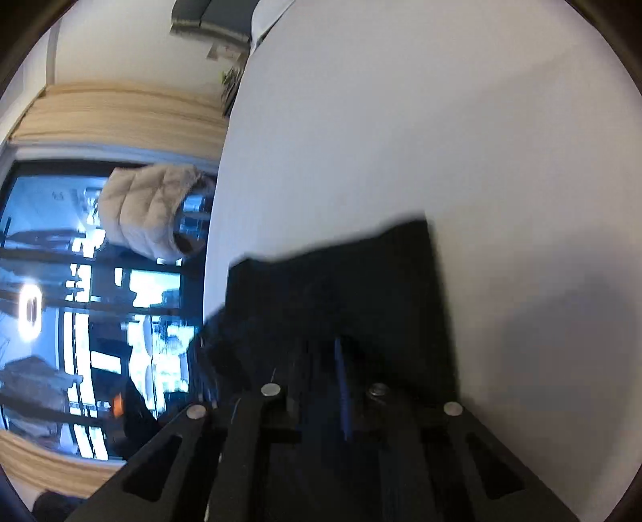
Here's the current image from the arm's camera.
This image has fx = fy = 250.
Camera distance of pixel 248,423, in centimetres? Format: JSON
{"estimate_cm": 6.3}
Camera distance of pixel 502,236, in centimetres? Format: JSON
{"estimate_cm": 6.5}
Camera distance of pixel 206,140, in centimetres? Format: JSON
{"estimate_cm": 136.6}
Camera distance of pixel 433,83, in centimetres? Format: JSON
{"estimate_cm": 8.6}
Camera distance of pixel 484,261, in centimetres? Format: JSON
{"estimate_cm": 7.1}
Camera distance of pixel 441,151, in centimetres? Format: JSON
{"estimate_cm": 8.6}
